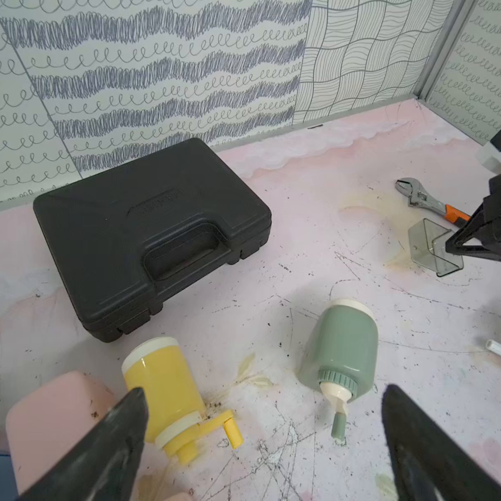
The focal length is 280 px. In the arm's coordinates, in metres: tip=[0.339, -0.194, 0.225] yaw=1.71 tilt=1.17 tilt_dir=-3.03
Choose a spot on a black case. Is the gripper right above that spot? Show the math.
Black case: pixel (143, 226)
Going straight down, the gripper lands at: (251, 460)
Offset right in the picture: about -0.129 m
Offset up in the picture: about 0.196 m
Picture right, in the arm's axes = (cos(yaw), sin(yaw)) = (cos(1.71), sin(1.71)) = (-0.139, 0.990)
Picture up, in the arm's axes = (-sin(yaw), cos(yaw)) = (-0.990, -0.139)
Move = offset right * picture right + offset up * picture up = -0.129 * (-0.139, 0.990) + 0.196 * (-0.990, -0.139) = (-0.176, -0.155) m
New position = tip + move = (0.339, -0.194) + (-0.176, -0.155) = (0.163, -0.349) m
Distance to move = sqrt((-0.176)^2 + (-0.155)^2) = 0.235 m
Lined up (within 0.02 m)? 0.235 >= 0.02, so no
